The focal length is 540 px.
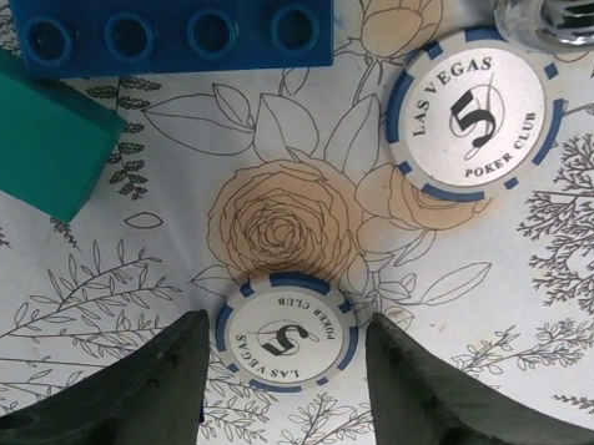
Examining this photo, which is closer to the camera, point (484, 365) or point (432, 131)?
point (432, 131)

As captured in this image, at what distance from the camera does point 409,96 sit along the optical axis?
4.76 inches

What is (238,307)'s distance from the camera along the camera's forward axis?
0.474 feet

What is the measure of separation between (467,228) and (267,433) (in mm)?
90

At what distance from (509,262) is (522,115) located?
40 mm

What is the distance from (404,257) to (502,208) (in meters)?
0.027

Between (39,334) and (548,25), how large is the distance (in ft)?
0.487

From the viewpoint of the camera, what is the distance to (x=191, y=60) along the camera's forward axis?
11.0cm

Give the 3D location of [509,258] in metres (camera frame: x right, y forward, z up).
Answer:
(0.056, 0.142, -0.010)

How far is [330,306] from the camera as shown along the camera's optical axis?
0.144 meters

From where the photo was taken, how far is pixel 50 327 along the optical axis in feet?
0.490

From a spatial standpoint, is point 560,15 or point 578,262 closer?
point 560,15

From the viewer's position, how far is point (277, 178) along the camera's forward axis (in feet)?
0.433

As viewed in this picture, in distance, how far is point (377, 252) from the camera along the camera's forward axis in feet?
0.462

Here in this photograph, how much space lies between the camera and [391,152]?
0.425ft

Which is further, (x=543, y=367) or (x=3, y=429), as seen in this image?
(x=543, y=367)

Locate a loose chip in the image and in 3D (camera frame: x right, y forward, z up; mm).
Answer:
(285,340), at (-3, 149, -33)

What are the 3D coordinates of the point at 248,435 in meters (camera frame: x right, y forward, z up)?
(-0.015, 0.168, -0.069)
